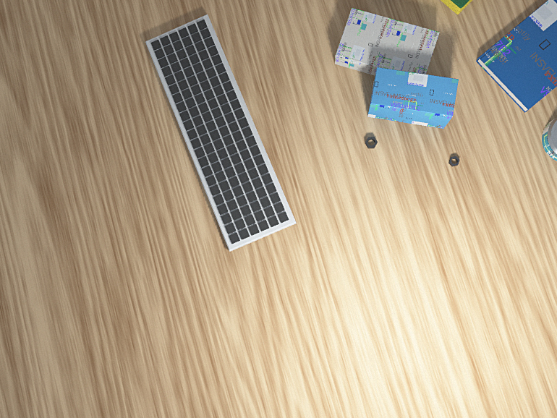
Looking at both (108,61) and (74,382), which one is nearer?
(74,382)

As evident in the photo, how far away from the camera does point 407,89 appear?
0.93m

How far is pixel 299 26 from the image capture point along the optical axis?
1.04 metres

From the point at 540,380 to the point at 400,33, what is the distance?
0.64 m

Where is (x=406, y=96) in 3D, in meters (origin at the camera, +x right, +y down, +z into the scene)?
(0.217, -0.190, 0.926)

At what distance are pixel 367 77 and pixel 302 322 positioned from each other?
1.517ft

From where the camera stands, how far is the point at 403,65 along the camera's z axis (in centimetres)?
96.9

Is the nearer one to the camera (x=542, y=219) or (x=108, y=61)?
(x=542, y=219)

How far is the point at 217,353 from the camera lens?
97.4cm

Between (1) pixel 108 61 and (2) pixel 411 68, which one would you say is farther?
(1) pixel 108 61

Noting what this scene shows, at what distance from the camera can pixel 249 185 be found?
99.1cm

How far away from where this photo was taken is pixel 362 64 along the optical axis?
3.229 ft

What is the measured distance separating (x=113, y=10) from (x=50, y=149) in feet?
0.98

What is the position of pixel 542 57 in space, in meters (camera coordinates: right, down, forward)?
(0.469, -0.269, 0.973)

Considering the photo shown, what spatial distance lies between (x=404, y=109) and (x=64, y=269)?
0.68 m

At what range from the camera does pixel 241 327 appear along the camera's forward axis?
0.98 m

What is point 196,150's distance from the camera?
3.308 feet

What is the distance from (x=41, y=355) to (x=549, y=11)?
1107 millimetres

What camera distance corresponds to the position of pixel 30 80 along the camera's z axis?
1075 millimetres

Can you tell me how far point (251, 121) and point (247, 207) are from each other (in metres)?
0.16

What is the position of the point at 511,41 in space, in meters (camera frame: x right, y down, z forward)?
(0.416, -0.300, 0.982)
